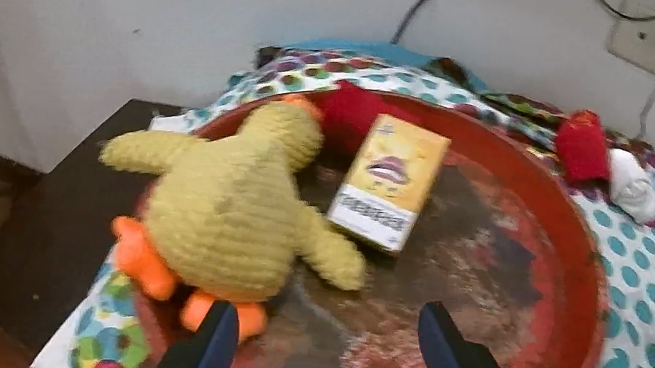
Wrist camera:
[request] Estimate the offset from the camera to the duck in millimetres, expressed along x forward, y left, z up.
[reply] (178, 47, -3)
